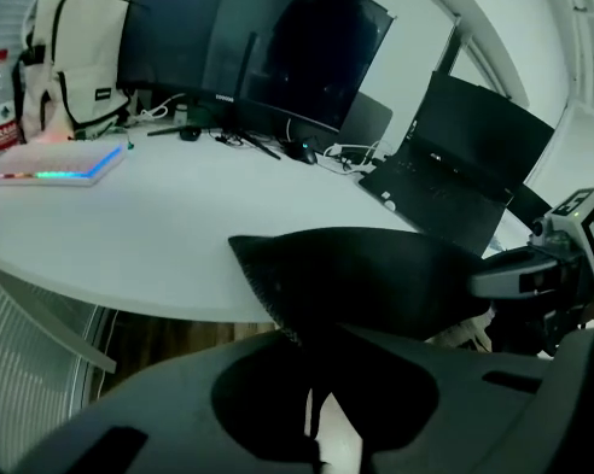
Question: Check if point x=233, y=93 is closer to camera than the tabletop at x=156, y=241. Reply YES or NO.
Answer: NO

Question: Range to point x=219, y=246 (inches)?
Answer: roughly 7.5 in

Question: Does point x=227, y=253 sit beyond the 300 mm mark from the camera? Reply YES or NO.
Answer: NO

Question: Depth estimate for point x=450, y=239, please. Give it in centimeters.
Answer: roughly 33.3 cm

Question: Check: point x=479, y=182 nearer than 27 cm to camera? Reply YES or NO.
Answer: NO

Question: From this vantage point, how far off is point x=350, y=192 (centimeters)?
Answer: roughly 42.6 cm

